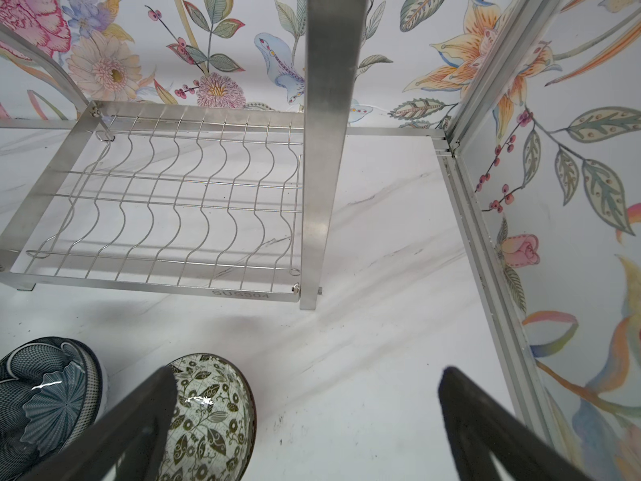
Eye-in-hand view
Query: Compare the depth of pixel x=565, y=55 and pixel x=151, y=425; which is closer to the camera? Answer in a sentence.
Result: Looking at pixel x=565, y=55 and pixel x=151, y=425, what sits nearer the lens is pixel x=151, y=425.
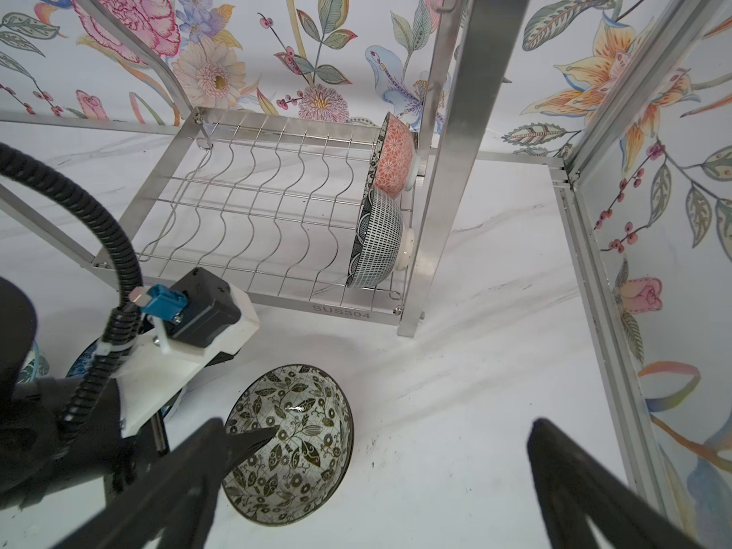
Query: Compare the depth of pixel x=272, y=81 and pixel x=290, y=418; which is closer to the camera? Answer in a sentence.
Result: Looking at pixel x=272, y=81 and pixel x=290, y=418, what sits nearer the lens is pixel x=290, y=418.
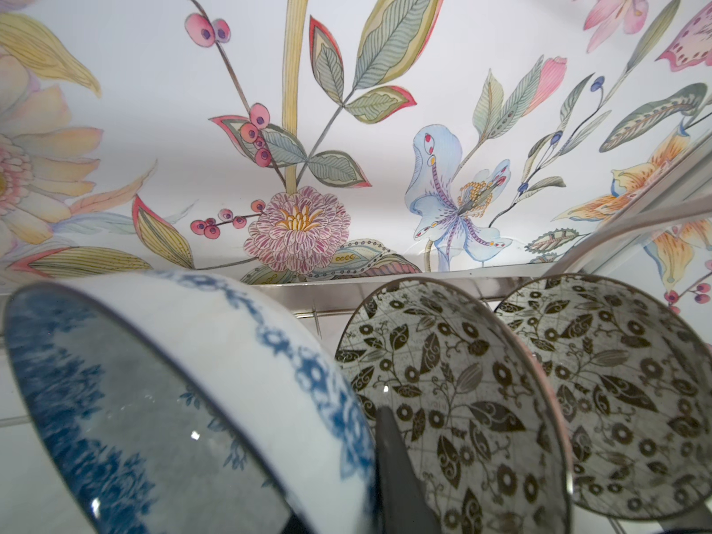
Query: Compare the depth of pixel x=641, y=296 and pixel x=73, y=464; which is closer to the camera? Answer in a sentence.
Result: Looking at pixel x=641, y=296 and pixel x=73, y=464, what sits nearer the lens is pixel x=73, y=464.
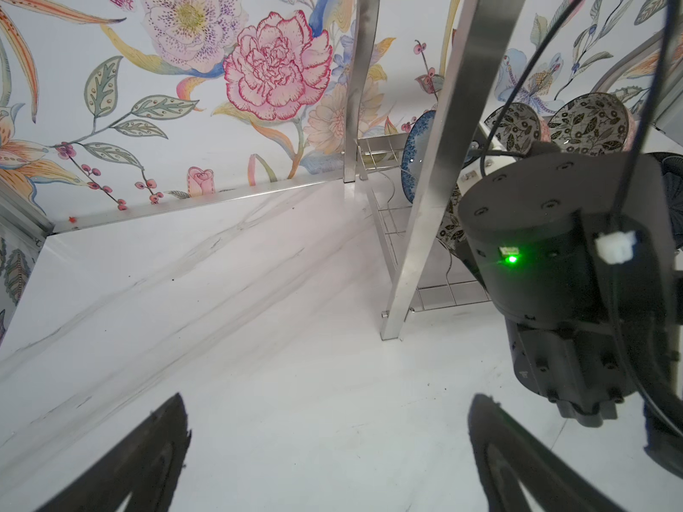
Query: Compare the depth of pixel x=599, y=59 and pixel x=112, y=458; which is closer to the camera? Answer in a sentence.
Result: Looking at pixel x=599, y=59 and pixel x=112, y=458, what sits nearer the lens is pixel x=112, y=458.
